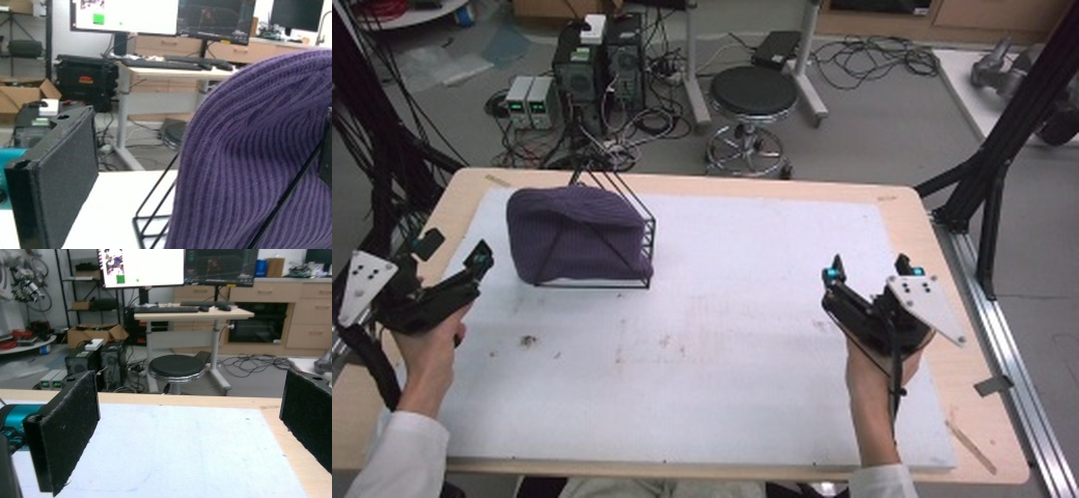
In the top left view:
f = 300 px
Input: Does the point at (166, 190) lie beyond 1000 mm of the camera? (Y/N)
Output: N
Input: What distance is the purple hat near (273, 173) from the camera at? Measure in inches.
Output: About 7.8 in.
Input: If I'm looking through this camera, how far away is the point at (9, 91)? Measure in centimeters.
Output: It's about 228.5 cm away.
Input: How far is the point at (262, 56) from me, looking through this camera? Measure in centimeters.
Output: That's 283.5 cm.
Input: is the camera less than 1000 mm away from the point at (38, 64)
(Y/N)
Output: N
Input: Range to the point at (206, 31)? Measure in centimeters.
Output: It's 196.5 cm away.
